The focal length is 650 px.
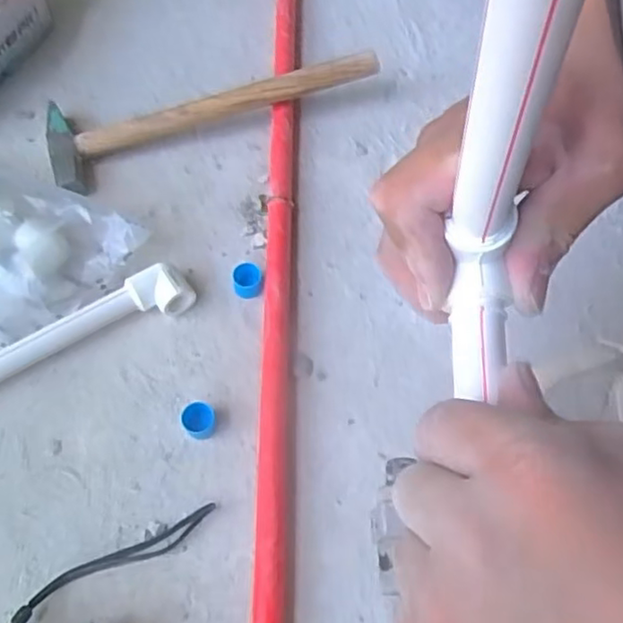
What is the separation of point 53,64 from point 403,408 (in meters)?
0.488

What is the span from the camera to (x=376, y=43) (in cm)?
68.8

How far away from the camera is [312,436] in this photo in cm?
47.3

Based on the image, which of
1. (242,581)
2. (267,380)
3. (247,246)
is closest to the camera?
(242,581)

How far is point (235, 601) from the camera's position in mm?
417

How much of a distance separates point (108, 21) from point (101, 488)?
0.505 meters

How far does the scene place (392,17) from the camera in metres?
0.710

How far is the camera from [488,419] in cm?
19.4

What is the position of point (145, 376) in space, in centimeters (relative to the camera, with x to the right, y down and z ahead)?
(-12.7, 4.9, 49.5)

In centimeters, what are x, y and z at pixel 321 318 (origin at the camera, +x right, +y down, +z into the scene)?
(0.8, 0.6, 52.1)

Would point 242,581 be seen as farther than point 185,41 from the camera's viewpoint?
No

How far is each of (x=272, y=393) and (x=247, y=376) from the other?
1.56 inches

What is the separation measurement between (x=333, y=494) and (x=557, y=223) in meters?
0.274

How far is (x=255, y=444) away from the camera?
0.467 metres

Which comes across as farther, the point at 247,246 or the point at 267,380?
the point at 247,246

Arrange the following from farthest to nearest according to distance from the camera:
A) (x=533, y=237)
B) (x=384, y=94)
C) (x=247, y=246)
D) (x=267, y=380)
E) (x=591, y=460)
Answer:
1. (x=384, y=94)
2. (x=247, y=246)
3. (x=267, y=380)
4. (x=533, y=237)
5. (x=591, y=460)

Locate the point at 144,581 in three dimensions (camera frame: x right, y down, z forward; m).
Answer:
(-0.109, 0.176, 0.423)

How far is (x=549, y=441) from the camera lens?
0.180 meters

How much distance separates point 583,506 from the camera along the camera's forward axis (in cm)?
16.8

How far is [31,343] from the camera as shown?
482mm

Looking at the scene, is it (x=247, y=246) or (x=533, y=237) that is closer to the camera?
(x=533, y=237)

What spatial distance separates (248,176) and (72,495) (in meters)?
0.308

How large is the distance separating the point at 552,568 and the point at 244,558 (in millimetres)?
300
